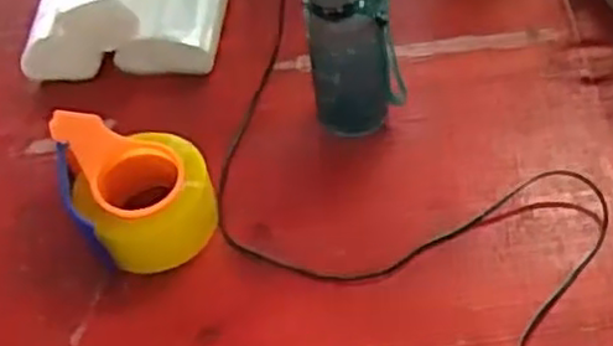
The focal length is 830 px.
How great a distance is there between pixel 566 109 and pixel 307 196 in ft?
0.876

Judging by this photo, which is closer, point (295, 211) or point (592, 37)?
point (295, 211)

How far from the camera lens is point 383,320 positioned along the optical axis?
0.692m

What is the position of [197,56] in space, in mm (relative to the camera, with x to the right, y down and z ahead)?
(-108, -116, 861)

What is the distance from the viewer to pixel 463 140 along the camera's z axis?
0.791 metres

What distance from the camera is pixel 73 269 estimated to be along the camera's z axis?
2.427 ft

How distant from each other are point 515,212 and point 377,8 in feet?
0.721

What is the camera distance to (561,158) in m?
0.757

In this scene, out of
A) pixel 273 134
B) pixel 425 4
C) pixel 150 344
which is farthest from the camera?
pixel 425 4

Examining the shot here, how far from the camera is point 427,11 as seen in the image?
89.3cm

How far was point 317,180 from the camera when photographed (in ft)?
2.577

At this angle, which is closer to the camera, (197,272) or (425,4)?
(197,272)

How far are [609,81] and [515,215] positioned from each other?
193mm

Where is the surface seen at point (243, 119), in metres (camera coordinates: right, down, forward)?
(-0.060, -0.051, 0.824)

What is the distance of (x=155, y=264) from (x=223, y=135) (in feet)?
0.516

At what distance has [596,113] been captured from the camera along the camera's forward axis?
0.786m

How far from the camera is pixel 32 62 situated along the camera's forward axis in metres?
0.875

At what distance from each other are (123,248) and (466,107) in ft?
1.157

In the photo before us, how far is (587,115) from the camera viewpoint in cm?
78.5

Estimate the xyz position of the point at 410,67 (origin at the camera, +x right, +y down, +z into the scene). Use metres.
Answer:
(0.107, -0.107, 0.848)

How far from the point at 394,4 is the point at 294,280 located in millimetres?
340

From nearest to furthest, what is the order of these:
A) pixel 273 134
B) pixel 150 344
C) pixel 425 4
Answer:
1. pixel 150 344
2. pixel 273 134
3. pixel 425 4

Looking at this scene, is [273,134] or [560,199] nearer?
[560,199]
